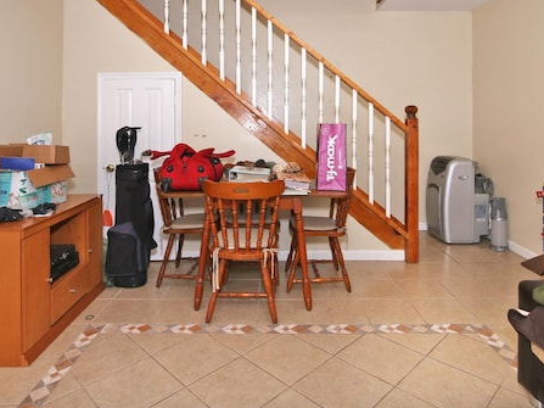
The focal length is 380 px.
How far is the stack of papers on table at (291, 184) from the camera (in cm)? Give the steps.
Edges: (276, 176), (310, 181)
Actual span ≈ 25.0 cm
Span in pixels = sqrt((310 - 276)^2 + (181 - 176)^2) = 34 px
Distance = focal length * actual span / span in pixels = 380 * 25.0 / 34 = 279.4 cm
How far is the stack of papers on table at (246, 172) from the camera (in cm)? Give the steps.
Edges: (227, 172), (270, 175)
Actual span ≈ 31.6 cm
Span in pixels = sqrt((270 - 227)^2 + (175 - 172)^2) = 43 px
Distance = focal length * actual span / span in pixels = 380 * 31.6 / 43 = 279.3 cm
